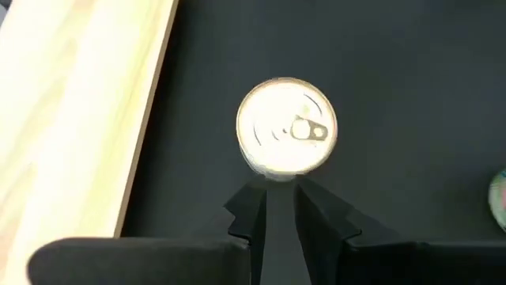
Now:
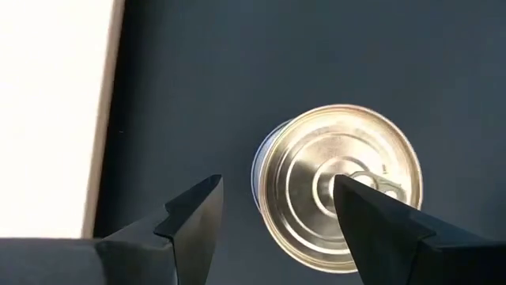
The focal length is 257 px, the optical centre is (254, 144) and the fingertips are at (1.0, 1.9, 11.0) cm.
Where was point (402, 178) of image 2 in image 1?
[326, 119]
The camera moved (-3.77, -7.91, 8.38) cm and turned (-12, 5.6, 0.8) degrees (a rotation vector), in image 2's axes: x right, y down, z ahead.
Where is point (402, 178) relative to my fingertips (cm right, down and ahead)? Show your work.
Same point in image 1: (326, 119)
Lens distortion: small
Without the rotation = (326, 119) rotated by (12, -5.6, -0.8) degrees = (301, 63)
Disparity in y = 63 - 178 = -115 px
Pixels from centre = 63 - 144 = -81 px
Depth = (focal length * move down - pixels from centre * move ahead) / disparity = (257 * (-7.91) - (-81) * 8.38) / (-115) = (-2032.87 - (-678.78)) / (-115) = -1354.09 / (-115) = 11.8 cm
Right of the camera = (x - centre x) * depth / focal length = (402 - 254) * 11.8 / 257 = 6.8 cm
Down from the camera = (y - centre y) * depth / focal length = (178 - 144) * 11.8 / 257 = 1.6 cm
From the fingertips = (right, down, depth) - fingertips = (6.8, 1.6, 11.8) - (1.0, 1.9, 11.0) = (5.8, -0.3, 0.8) cm
Between the fingers? no
